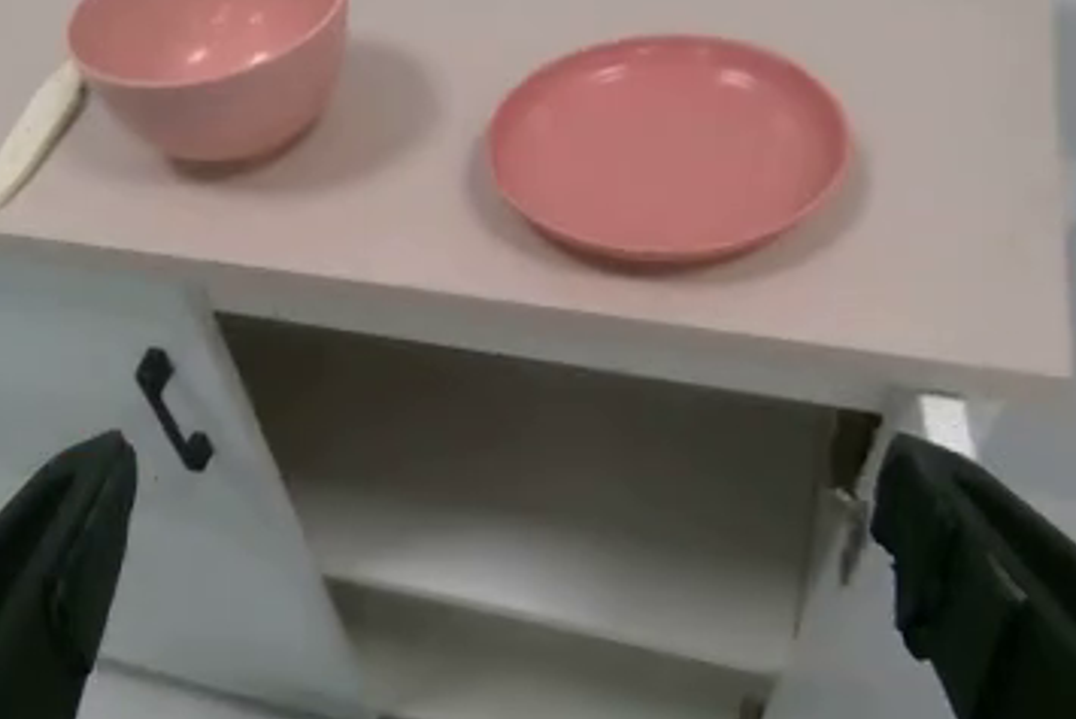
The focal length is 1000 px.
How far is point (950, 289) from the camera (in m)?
0.418
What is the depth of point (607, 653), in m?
1.002
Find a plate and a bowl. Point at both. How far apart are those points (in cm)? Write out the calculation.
Plate: at (668, 138), depth ≈ 50.4 cm
Bowl: at (210, 28), depth ≈ 56.0 cm
Offset across the image ≈ 25.9 cm
Depth offset = 56.0 - 50.4 = 5.6 cm
Straight-line distance = sqrt(offset across the image^2 + depth offset^2) = sqrt(25.9^2 + 5.6^2) = 26.5 cm
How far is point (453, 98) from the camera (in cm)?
54.8
